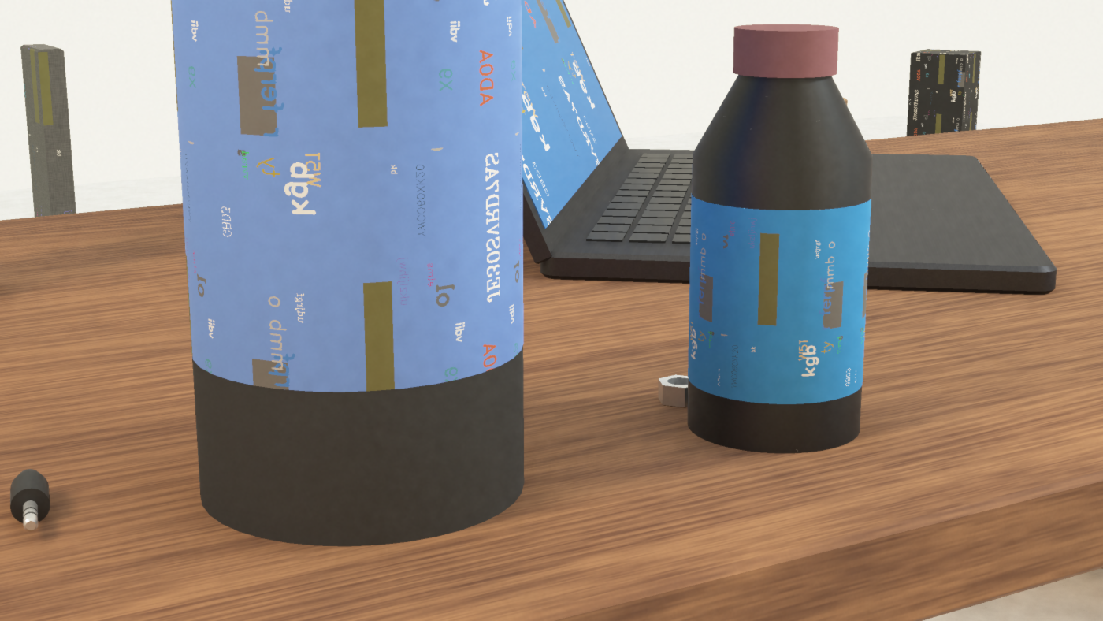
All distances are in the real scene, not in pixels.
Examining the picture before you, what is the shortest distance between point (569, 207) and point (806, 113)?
310mm

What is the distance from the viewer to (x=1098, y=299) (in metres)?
0.64

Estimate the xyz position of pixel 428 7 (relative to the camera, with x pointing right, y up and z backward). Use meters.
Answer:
(-0.029, 0.070, -0.366)

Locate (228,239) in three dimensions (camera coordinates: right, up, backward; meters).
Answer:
(-0.078, 0.017, -0.381)

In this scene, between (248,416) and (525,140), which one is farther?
(525,140)

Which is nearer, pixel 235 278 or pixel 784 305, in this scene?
pixel 235 278

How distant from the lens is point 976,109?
2119 millimetres

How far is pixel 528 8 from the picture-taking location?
84.0 cm

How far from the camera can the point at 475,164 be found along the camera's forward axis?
1.257 feet

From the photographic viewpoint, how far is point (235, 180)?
1.233ft

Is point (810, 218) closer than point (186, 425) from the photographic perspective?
Yes

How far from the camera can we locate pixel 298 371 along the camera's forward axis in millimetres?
381

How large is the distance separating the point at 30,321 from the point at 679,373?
25.6 cm

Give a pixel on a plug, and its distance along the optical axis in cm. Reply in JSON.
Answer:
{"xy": [29, 498], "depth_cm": 40.4}

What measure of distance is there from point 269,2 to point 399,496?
12.3 cm

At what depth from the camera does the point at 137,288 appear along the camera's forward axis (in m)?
0.67

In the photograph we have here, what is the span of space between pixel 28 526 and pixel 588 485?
0.15 metres

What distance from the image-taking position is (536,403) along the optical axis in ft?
1.66
